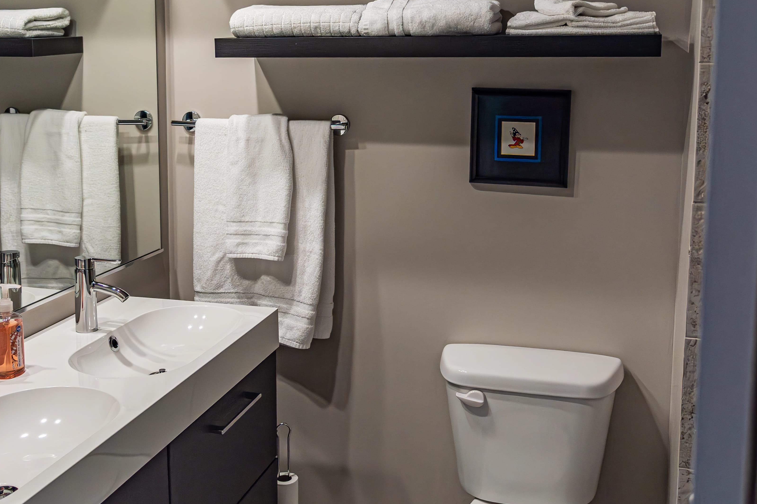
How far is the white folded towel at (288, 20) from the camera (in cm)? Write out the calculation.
Endpoints: (229, 20), (359, 20)
Real size ≈ 32.8 cm
Size in pixels = 359 − 229 = 130 px
Focal length ≈ 910 px
Distance from the camera = focal length × real size / size in pixels = 910 × 32.8 / 130 = 229.6 cm
